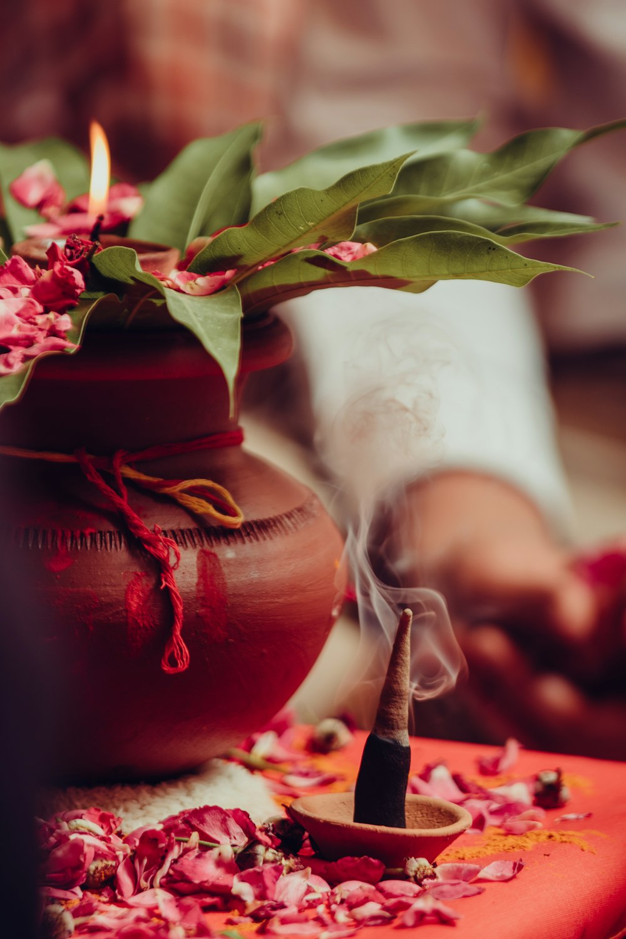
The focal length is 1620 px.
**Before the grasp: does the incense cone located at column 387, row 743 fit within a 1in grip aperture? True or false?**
True

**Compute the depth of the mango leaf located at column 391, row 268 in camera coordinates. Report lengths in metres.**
0.567

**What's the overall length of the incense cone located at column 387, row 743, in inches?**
3.0

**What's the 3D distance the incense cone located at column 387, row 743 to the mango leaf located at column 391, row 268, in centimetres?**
16.7

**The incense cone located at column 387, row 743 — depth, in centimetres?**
56.6

